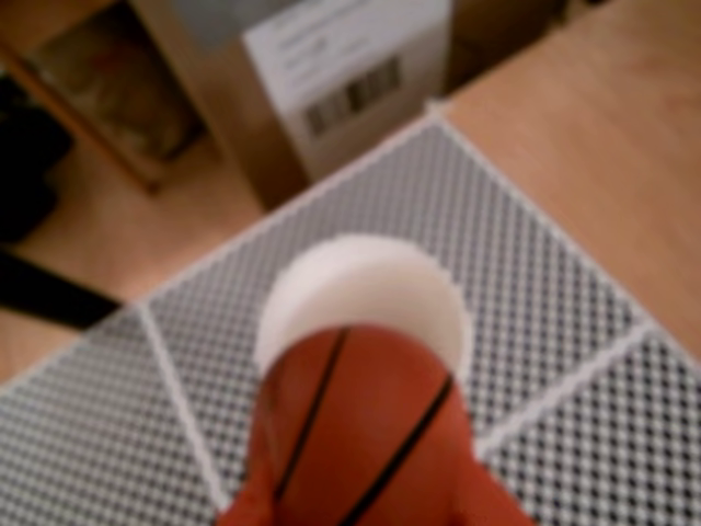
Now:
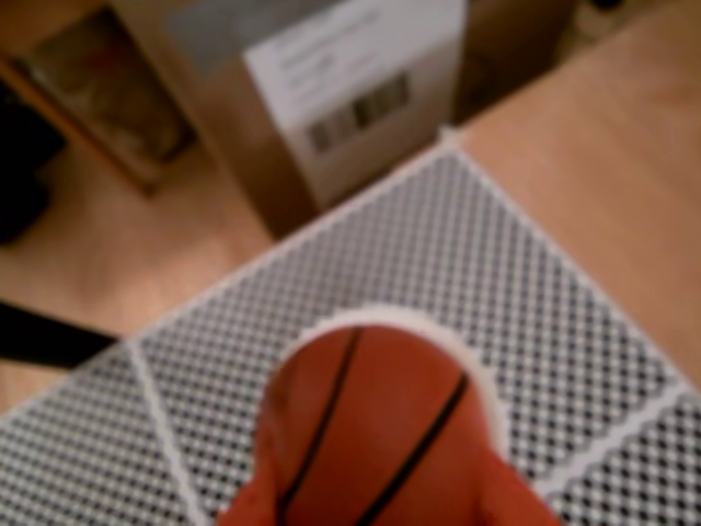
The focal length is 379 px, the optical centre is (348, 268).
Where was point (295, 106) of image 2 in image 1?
[291, 89]
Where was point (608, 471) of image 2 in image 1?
[579, 402]
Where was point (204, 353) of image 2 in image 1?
[208, 311]
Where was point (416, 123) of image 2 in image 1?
[408, 107]
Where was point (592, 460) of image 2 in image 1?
[563, 393]
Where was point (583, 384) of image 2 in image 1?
[555, 325]
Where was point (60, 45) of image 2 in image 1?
[66, 46]
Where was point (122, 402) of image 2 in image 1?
[133, 357]
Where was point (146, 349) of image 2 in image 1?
[154, 309]
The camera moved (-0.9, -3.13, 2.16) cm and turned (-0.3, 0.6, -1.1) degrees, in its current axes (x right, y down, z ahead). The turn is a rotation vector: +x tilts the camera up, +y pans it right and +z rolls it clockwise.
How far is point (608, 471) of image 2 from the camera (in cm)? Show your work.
In image 1: (579, 402)
Lens distortion: small
Without the rotation = (579, 402) rotated by (0.3, -0.6, 1.1) degrees = (571, 403)
Shift in y = 403 - 471 = -68 px
Pixels from centre = 403 - 268 = 135 px
Depth = (focal length * move down - pixels from centre * move ahead) / shift = (379 * (-3.13) - 135 * 2.16) / (-68) = (-1186.27 - 291.6) / (-68) = -1477.87 / (-68) = 21.7 cm
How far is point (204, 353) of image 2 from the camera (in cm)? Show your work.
In image 1: (208, 311)
Lens distortion: small
Without the rotation = (208, 311) rotated by (0.3, -0.6, 1.1) degrees = (203, 306)
Shift in y = 306 - 353 = -47 px
Pixels from centre = 306 - 268 = 38 px
Depth = (focal length * move down - pixels from centre * move ahead) / shift = (379 * (-3.13) - 38 * 2.16) / (-47) = (-1186.27 - 82.08) / (-47) = -1268.35 / (-47) = 27.0 cm
